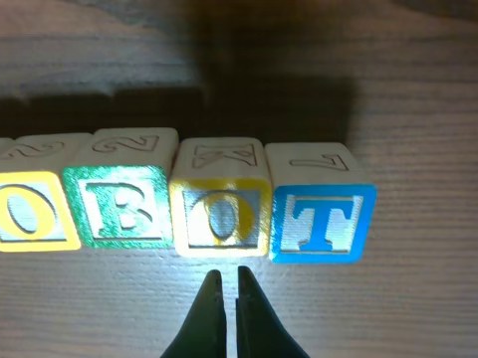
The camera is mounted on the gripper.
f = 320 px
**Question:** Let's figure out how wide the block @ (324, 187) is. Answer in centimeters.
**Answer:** Around 3.0 centimeters, I'd say.

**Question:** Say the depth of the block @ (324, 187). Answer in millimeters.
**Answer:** The block @ (324, 187) sits about 92 millimeters away.

